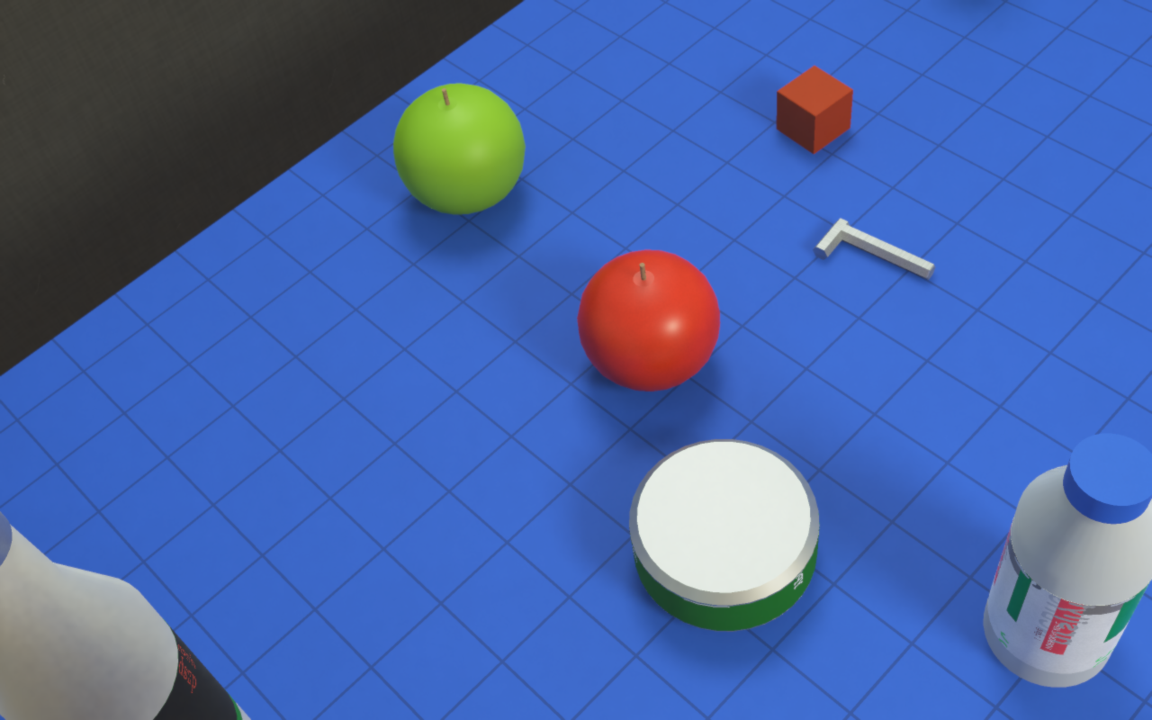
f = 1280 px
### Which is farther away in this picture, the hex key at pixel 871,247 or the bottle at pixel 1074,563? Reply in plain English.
Of the hex key at pixel 871,247 and the bottle at pixel 1074,563, the one farther from the camera is the hex key.

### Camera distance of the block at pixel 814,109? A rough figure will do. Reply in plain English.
The estimated depth of the block at pixel 814,109 from the camera is 72cm.

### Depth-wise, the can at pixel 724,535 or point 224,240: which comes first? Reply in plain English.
In this photo, of the can at pixel 724,535 and point 224,240, the one closer to the camera is the can at pixel 724,535.

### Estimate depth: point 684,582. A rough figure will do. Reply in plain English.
The camera's distance to point 684,582 comes out to 55cm.

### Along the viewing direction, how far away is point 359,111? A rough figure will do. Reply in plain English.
The range from the camera to point 359,111 is 130cm.

